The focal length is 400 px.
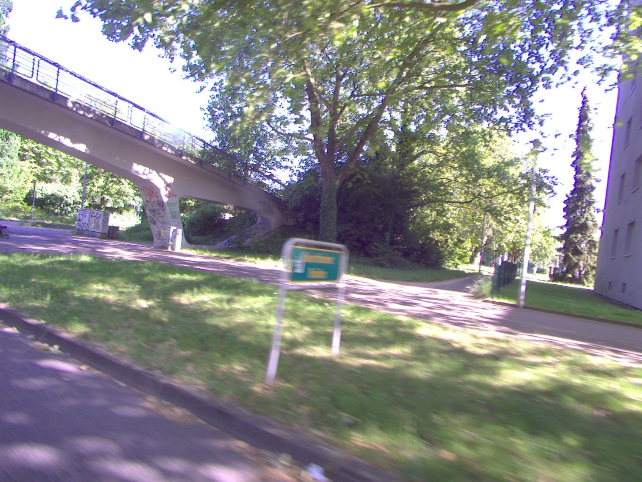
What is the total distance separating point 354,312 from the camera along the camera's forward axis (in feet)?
24.3

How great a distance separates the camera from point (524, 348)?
19.3ft

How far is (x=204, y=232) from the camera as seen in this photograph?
1077 inches

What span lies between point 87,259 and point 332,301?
24.0 ft

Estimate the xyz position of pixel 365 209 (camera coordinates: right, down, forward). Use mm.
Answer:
(2821, -1944, 24979)

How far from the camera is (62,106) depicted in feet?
47.6

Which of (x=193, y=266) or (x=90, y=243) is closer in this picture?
(x=193, y=266)

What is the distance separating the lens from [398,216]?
88.1 ft

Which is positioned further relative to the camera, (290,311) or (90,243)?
(90,243)

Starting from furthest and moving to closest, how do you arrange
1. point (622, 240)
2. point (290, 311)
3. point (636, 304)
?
point (622, 240) > point (636, 304) > point (290, 311)

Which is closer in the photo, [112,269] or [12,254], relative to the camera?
[112,269]

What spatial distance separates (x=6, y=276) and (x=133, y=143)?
38.0 feet

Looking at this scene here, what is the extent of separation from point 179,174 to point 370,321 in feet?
53.8

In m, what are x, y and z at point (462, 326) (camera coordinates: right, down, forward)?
(2.71, 1.58, 7.40)

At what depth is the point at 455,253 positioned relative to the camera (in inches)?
1306

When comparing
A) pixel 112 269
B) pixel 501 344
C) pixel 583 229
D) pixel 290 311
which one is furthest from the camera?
pixel 583 229

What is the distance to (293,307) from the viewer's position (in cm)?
734

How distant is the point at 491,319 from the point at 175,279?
7.06m

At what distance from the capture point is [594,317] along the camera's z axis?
9.77m

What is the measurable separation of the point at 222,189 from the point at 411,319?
1803 cm

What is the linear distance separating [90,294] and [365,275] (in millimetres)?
10690

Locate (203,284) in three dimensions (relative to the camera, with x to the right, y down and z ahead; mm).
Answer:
(-2509, 898, 8681)

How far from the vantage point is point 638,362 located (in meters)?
5.98
